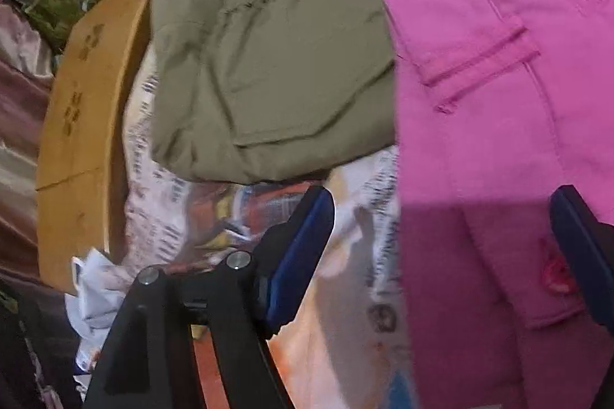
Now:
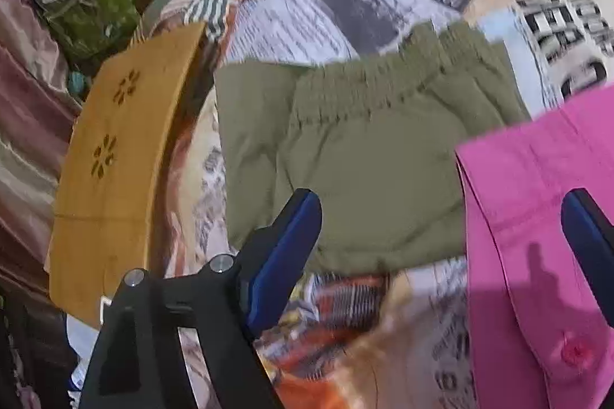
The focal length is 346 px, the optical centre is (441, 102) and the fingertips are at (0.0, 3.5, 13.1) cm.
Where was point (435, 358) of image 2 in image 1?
[369, 286]
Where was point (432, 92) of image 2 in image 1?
out of view
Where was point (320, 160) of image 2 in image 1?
[246, 47]
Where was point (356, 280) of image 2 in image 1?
[287, 188]
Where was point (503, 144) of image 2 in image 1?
out of view
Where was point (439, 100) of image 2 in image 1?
out of view
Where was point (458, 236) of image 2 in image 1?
[390, 106]
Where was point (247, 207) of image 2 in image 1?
[171, 113]
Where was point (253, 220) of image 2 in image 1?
[175, 124]
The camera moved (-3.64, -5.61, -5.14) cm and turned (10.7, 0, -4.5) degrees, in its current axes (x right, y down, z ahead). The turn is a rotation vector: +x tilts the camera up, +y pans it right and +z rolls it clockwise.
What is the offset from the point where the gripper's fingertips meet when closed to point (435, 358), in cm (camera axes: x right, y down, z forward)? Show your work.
Match in image 1: (369, 286)
Lens distortion: too large to triangulate
Estimated depth ≈ 17.4 cm
Right of the camera ≈ -0.4 cm
Down from the camera ≈ 16.3 cm
From the fingertips = (right, down, depth) - fingertips = (-0.4, 16.3, 17.4) - (0.0, 3.5, 13.1) = (-0.4, 12.8, 4.3) cm
Between the fingers? no
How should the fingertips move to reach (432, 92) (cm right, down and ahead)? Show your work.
Match in image 1: out of view, so can't triangulate
Estimated depth ≈ 27.9 cm
Right of the camera = (x - centre x) · depth / focal length = (432 - 441) · 27.9 / 346 = -0.7 cm
Down from the camera = (y - centre y) · depth / focal length = (92 - 102) · 27.9 / 346 = -0.8 cm
From the fingertips = (right, down, depth) - fingertips = (-0.7, -0.8, 27.9) - (0.0, 3.5, 13.1) = (-0.7, -4.3, 14.8) cm
Between the fingers? no
